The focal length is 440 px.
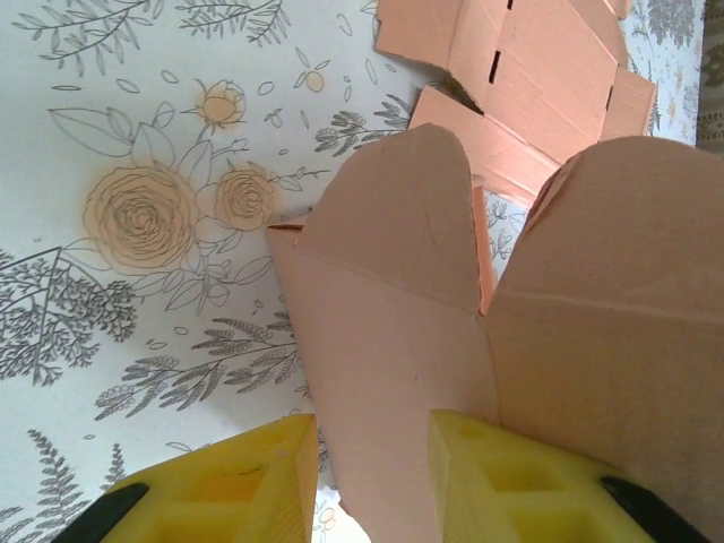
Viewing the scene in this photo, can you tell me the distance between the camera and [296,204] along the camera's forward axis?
0.20 m

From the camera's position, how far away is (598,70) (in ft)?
1.09

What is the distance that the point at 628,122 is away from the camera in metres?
0.36

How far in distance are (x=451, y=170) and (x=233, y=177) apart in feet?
0.39

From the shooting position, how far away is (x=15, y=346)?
0.479 ft

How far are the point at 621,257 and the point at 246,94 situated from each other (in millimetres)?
167

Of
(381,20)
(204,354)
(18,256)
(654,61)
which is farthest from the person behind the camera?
(654,61)

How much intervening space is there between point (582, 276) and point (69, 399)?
17.3 centimetres

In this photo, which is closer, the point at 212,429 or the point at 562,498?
the point at 562,498

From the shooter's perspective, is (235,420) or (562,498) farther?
(235,420)

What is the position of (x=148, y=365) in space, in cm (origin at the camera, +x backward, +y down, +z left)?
(-17.2, 3.7, 8.5)

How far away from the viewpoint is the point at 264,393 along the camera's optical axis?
20.4 cm

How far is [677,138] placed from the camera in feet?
1.57

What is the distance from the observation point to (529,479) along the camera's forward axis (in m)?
0.07

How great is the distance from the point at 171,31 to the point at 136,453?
0.16 meters

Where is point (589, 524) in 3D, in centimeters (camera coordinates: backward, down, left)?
(-5.6, 3.3, -2.9)

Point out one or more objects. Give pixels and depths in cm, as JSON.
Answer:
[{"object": "flat cardboard sheet", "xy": [544, 67], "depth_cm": 28.8}]

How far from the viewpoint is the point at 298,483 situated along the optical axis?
0.07 m
